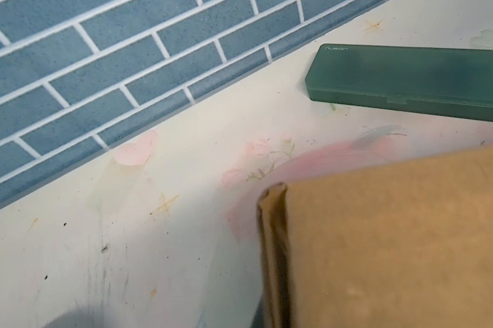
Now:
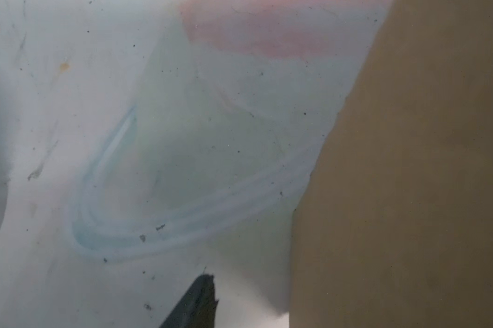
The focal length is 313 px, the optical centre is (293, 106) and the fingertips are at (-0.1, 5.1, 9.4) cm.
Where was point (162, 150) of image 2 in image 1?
out of view
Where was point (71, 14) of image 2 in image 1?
[155, 247]
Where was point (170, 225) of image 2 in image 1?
out of view
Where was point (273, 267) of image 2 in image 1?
out of view
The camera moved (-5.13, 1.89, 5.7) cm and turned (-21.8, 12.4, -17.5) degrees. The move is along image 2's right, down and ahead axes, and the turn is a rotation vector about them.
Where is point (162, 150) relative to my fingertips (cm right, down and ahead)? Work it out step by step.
Match in image 1: out of view, so can't triangulate
Depth ~ 17.8 cm
Right of the camera ~ -7.4 cm
Down from the camera ~ 2.3 cm
Offset = (right, down, depth) - fingertips = (-7.4, 2.3, 17.8) - (-0.1, 5.1, 9.4) = (-7.3, -2.8, 8.4) cm
Between the fingers? no
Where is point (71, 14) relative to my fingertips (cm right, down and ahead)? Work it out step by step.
Match in image 1: (155, 247)
Lens distortion: small, but non-square pixels can throw off triangulation
Depth ~ 20.4 cm
Right of the camera ~ -14.5 cm
Down from the camera ~ -5.7 cm
Offset = (right, down, depth) - fingertips = (-14.5, -5.7, 20.4) - (-0.1, 5.1, 9.4) = (-14.4, -10.8, 11.0) cm
Between the fingers? no
